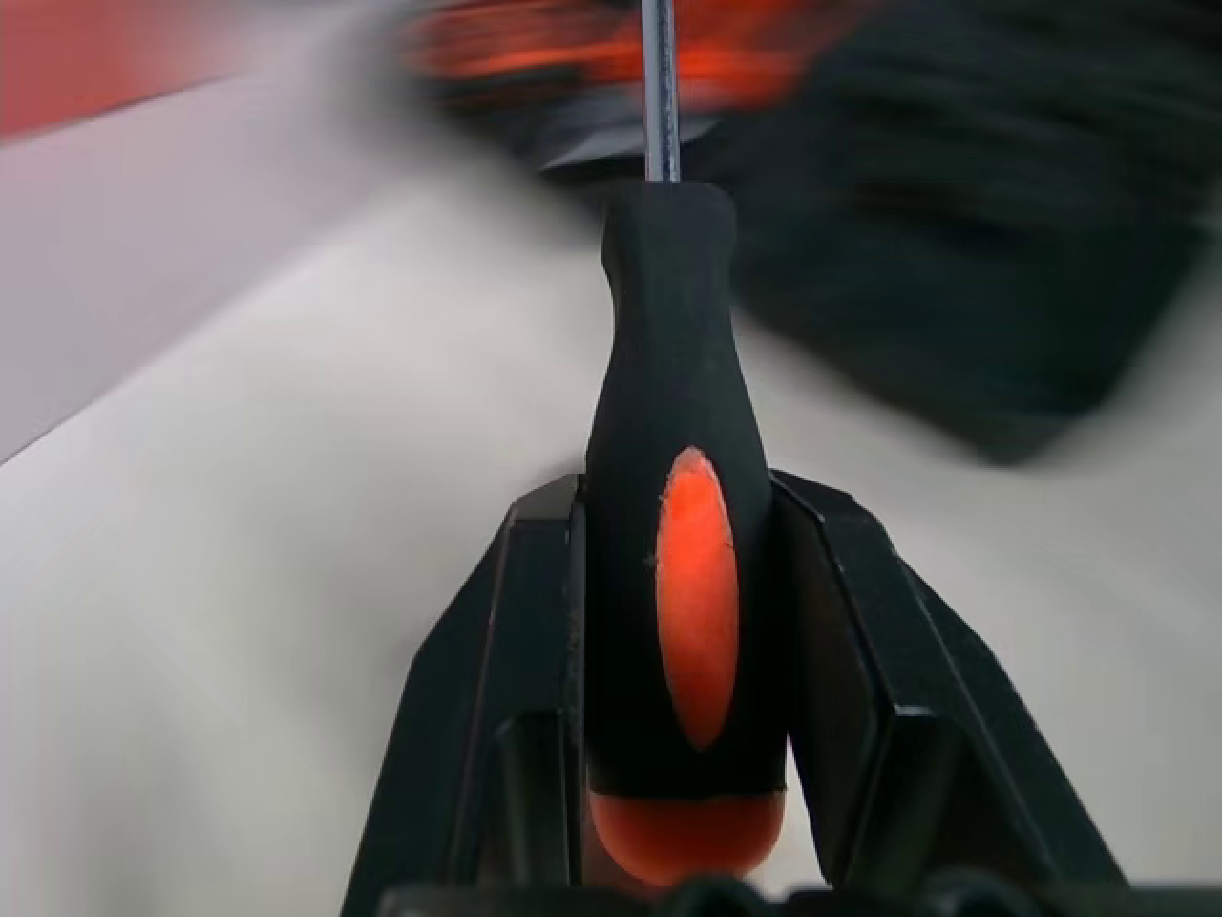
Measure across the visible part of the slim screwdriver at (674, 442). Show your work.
Actual size: about 1.9 cm
Opposite edges: (588, 443), (760, 442)
Apparent size = sqrt((760 - 588)^2 + (443 - 442)^2) = 172 px
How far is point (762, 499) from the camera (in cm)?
8.0
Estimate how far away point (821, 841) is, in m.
0.068
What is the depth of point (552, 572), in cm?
6.7
